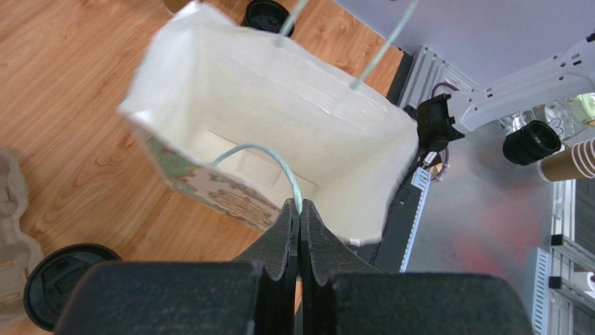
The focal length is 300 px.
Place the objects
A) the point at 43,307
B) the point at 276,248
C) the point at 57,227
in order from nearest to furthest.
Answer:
the point at 276,248
the point at 43,307
the point at 57,227

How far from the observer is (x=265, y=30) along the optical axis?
53.9 centimetres

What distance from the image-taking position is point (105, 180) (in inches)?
17.15

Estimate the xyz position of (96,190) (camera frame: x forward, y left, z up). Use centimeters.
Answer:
(42.7, 29.3, -2.9)

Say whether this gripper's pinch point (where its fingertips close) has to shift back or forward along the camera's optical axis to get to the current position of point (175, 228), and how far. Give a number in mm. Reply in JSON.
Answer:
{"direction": "forward", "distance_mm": 301}

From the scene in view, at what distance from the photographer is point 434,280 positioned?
0.106ft

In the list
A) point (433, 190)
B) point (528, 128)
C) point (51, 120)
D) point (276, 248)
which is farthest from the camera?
point (528, 128)

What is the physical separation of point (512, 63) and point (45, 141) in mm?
985

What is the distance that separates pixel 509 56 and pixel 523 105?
1.320ft

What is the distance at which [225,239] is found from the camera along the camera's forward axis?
1.550 feet

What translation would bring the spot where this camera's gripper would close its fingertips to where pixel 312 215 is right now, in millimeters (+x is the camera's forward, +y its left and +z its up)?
(-30, -5, 1)

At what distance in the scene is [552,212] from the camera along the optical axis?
778mm

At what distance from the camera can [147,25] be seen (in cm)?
52.8

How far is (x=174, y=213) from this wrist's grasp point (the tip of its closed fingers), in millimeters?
365

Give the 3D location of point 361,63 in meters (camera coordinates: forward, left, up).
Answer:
(0.693, -0.138, 0.247)

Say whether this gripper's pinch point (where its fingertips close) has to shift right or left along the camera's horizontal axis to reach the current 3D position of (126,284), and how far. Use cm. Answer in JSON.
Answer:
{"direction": "left", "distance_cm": 1.8}

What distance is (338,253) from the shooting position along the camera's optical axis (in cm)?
8.4

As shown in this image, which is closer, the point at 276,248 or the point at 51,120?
the point at 276,248

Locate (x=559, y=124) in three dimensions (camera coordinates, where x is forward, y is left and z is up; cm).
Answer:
(73.6, -63.6, 11.2)

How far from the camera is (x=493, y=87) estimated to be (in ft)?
1.52

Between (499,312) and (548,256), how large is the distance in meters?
0.92

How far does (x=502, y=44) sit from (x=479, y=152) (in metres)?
0.27

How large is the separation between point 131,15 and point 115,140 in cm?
23.6

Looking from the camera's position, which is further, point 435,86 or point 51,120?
point 435,86

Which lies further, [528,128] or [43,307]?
[528,128]

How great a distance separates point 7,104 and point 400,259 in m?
0.67

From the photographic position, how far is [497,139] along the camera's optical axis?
30.81 inches
